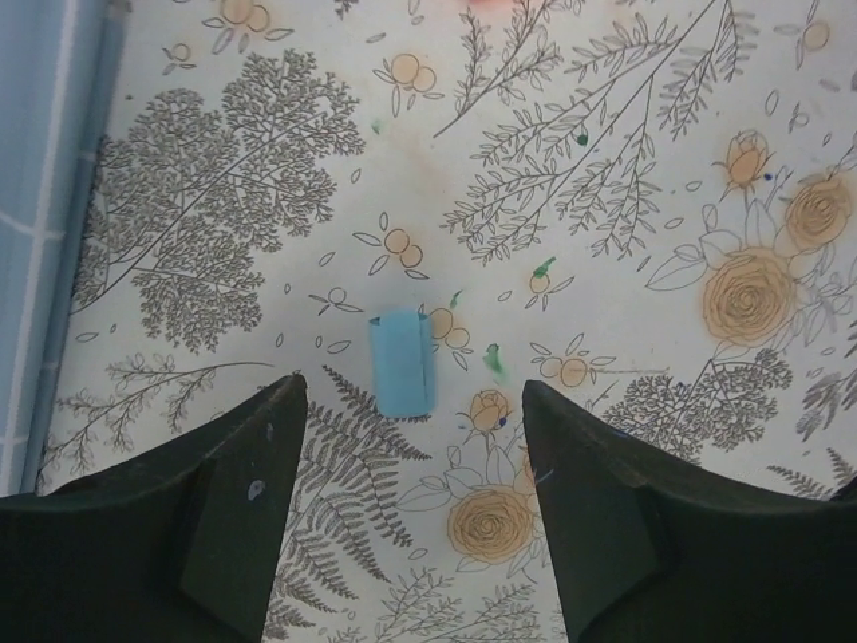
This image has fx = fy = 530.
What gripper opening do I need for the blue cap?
2.4 centimetres.

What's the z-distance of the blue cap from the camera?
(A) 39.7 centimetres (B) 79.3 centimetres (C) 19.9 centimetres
C

